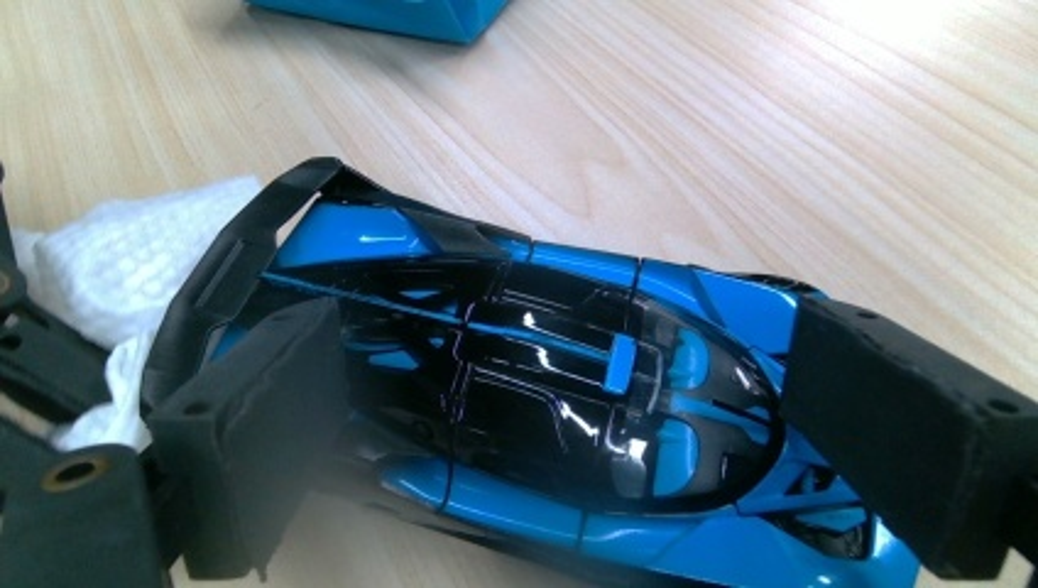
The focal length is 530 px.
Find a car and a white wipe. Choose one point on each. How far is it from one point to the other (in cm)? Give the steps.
Car: pixel (564, 390), depth: about 9.3 cm
White wipe: pixel (106, 268), depth: about 11.1 cm
Offset across the image: about 9.7 cm
Depth offset = 11.1 - 9.3 = 1.8 cm
Straight-line distance = sqrt(offset across the image^2 + depth offset^2) = sqrt(9.7^2 + 1.8^2) = 9.9 cm
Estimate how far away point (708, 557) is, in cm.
8.7
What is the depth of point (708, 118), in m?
0.174
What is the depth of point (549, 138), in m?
0.173
